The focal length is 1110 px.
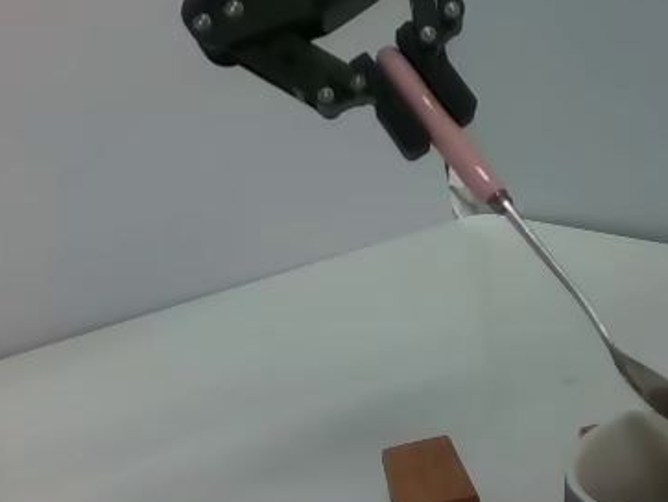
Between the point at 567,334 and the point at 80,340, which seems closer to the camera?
the point at 567,334

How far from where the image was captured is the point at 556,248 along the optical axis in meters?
0.862

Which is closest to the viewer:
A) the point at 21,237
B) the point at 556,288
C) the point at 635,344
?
the point at 635,344

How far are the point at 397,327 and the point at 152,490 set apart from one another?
235 mm

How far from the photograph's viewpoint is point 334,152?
3.215 feet

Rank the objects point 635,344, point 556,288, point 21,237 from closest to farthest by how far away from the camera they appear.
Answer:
1. point 635,344
2. point 556,288
3. point 21,237

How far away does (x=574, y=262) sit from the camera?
2.665 ft

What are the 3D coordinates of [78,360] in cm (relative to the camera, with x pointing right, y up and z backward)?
(-18.6, -8.0, -83.3)

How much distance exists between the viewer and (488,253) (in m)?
0.896

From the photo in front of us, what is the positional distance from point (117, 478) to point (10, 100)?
393mm

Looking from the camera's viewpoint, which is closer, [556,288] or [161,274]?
[556,288]

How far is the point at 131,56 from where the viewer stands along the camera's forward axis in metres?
0.904

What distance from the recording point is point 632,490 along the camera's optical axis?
0.804ft

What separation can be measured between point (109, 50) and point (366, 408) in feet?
1.380

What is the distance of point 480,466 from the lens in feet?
1.693

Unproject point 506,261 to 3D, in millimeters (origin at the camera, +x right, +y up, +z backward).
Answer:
(134, -8, -858)

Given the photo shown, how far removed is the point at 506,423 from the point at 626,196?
1.085ft

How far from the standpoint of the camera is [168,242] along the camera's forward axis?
0.936 metres

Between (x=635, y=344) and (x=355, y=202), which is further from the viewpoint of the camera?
(x=355, y=202)

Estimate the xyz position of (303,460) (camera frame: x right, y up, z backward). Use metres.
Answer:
(-0.015, -0.106, -0.567)

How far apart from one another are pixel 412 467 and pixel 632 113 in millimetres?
426

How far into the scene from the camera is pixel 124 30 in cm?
89.9

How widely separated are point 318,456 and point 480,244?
399mm
